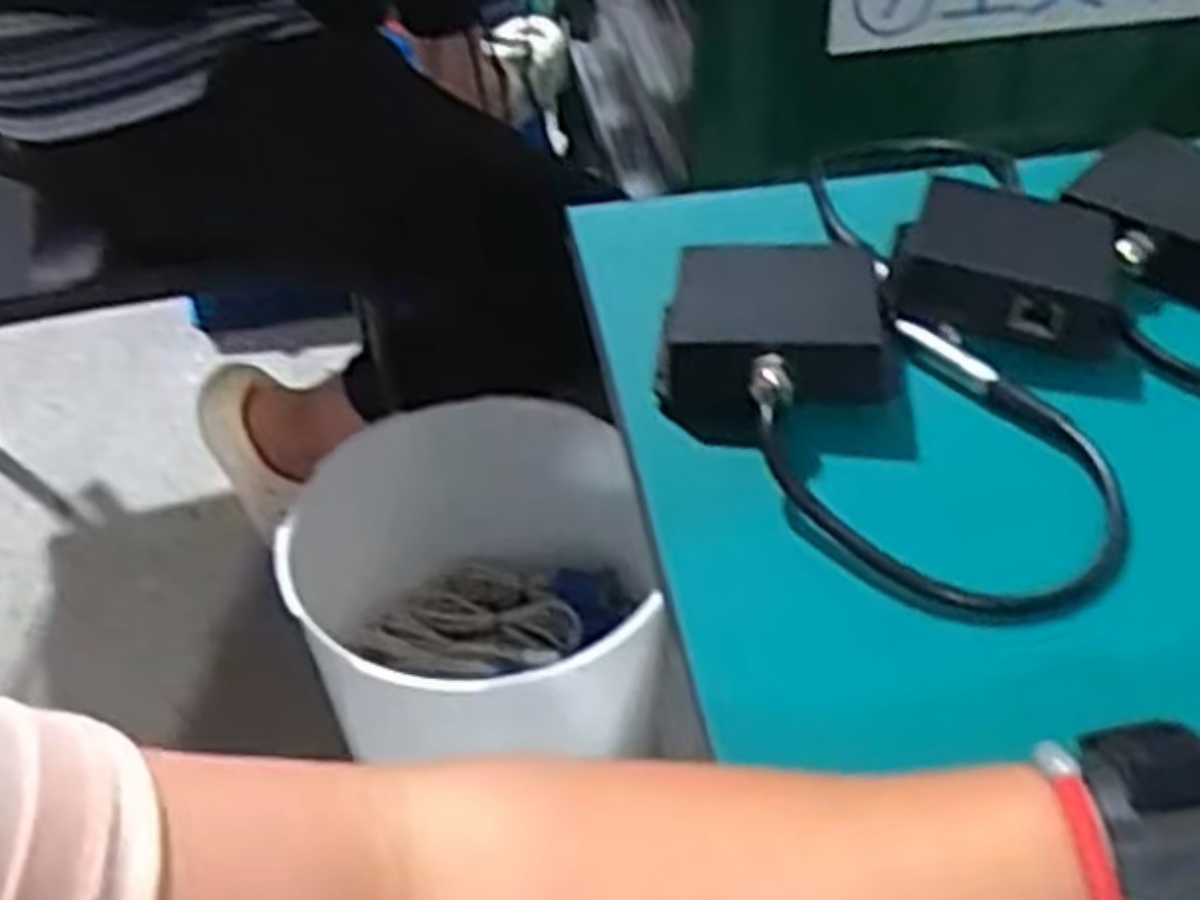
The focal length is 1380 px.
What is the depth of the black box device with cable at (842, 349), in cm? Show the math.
Edge pixels: (679, 254), (1111, 585)
Physical span: about 17.9 cm
Span in the image = sqrt((1111 - 679)^2 + (585 - 254)^2) = 544 px
Depth = focal length * physical span / span in the image = 1380 * 17.9 / 544 = 45.4 cm
